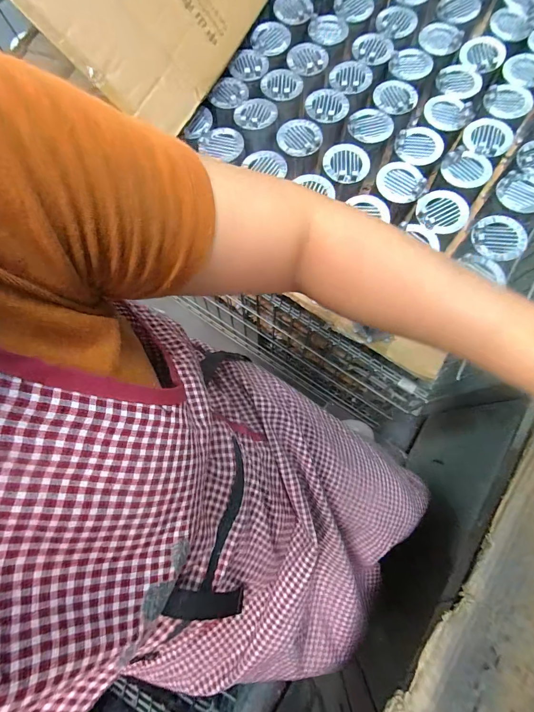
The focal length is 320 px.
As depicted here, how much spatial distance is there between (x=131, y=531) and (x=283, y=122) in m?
0.721

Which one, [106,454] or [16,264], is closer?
[16,264]

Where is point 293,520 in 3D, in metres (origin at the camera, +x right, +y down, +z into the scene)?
(0.033, 0.203, 0.398)

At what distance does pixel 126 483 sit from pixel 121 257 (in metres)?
0.119

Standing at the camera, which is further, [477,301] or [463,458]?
[463,458]

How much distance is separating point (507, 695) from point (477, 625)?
1.98 inches

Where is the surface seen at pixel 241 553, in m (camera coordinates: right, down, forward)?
(-0.027, 0.211, 0.345)

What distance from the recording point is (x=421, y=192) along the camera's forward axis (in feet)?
1.876

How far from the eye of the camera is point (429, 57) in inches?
25.66

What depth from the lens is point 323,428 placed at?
446 mm

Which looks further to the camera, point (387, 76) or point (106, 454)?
point (387, 76)

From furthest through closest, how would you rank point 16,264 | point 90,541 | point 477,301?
point 477,301 → point 90,541 → point 16,264

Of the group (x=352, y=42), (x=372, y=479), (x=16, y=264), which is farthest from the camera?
(x=352, y=42)

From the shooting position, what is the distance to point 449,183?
1.881 ft

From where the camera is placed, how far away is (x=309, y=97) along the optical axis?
64.4 cm

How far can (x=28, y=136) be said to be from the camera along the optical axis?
0.118 m

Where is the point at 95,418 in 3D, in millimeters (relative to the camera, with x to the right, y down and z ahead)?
(-85, 31, 160)

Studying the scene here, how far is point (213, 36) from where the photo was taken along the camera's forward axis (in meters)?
0.618

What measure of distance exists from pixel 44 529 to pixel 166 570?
80mm

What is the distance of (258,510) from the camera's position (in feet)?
1.127

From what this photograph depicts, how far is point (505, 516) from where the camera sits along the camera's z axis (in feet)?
0.954

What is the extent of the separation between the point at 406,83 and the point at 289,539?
850mm

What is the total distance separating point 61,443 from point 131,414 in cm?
3.4
